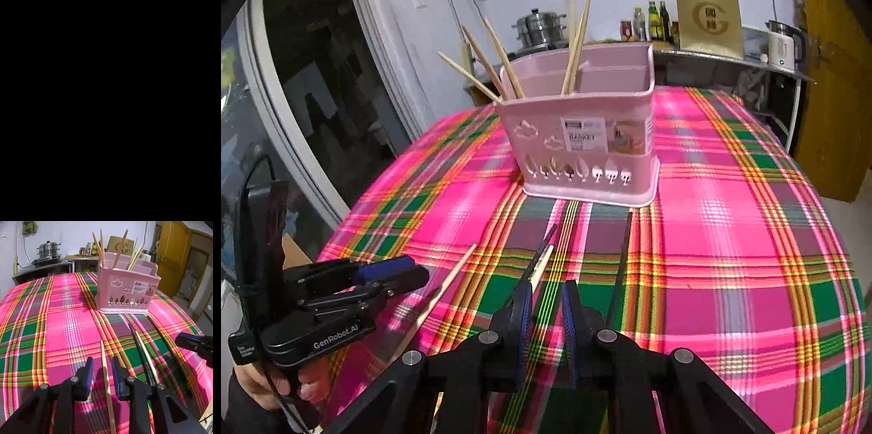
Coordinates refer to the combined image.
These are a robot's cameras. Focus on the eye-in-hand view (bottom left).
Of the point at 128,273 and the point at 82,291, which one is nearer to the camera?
the point at 128,273

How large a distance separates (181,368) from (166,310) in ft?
0.72

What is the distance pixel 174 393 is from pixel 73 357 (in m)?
0.20

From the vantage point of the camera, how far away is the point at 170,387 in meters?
0.13

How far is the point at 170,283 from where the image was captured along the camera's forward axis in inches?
59.00

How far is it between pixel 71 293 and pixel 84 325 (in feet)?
0.53

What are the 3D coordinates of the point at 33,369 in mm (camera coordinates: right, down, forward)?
(-119, 67, 121)

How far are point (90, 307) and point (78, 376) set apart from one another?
0.653 ft

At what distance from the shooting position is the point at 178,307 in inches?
14.03

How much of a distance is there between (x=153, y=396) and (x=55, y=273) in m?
1.27

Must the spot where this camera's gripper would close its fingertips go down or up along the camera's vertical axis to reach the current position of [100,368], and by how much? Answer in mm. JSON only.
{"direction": "down", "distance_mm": 21}

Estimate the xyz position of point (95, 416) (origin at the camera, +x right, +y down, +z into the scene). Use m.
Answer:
(-0.013, 0.117, 0.093)

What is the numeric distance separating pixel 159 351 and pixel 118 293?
0.15 meters

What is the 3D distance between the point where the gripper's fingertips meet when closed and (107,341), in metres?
0.06

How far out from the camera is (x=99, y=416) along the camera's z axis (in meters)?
0.09

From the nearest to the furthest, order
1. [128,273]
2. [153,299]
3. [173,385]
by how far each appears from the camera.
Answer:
[173,385] < [128,273] < [153,299]

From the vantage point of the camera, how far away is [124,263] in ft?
0.67

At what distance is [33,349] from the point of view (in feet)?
0.48

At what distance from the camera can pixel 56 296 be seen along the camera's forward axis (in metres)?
0.28

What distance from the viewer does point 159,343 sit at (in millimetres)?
199

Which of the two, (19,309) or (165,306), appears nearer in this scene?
(19,309)

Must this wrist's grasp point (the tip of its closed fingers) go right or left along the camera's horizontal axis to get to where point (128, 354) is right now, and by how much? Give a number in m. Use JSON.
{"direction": "right", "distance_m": 0.045}

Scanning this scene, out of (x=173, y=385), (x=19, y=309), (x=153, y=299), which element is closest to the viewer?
(x=173, y=385)

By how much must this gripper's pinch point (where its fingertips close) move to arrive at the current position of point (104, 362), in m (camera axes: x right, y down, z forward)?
(0.003, 0.012, 0.025)

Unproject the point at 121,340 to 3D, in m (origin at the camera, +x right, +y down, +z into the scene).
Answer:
(0.029, 0.024, 0.192)

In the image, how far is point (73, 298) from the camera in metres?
0.28
